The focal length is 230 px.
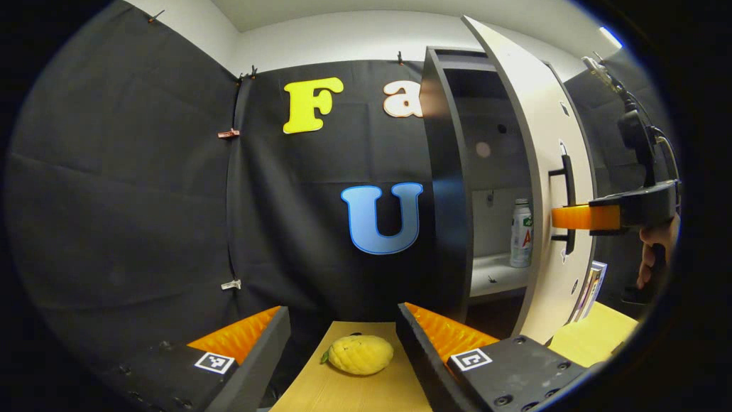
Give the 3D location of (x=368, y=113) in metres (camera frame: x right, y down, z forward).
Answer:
(0.017, -0.441, 0.883)

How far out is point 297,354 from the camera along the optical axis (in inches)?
32.65

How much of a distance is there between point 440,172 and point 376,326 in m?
0.711

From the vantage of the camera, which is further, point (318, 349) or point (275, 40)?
point (275, 40)

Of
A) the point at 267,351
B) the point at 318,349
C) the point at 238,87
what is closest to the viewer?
the point at 267,351

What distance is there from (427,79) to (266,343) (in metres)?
0.644

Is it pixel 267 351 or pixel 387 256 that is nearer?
pixel 267 351

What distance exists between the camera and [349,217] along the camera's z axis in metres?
0.876

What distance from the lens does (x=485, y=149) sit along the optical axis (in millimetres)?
660

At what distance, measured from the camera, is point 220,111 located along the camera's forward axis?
70.5cm

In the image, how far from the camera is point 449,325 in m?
0.109

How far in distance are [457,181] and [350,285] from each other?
657 mm

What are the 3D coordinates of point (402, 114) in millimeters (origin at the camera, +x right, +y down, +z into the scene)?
(163, -442, 890)

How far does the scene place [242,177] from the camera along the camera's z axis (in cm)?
81.5

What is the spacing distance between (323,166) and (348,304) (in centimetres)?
65.0

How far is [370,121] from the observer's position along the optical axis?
0.884 m

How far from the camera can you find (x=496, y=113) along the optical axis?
651 mm

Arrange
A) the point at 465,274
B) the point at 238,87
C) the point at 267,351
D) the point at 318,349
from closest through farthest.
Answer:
1. the point at 267,351
2. the point at 465,274
3. the point at 318,349
4. the point at 238,87

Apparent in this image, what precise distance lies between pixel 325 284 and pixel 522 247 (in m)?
0.724

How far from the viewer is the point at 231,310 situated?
0.696 m

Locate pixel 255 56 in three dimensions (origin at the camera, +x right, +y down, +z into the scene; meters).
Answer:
(-0.580, -0.948, 0.888)

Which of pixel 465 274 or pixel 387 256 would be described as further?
pixel 387 256

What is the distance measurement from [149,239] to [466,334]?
0.695m
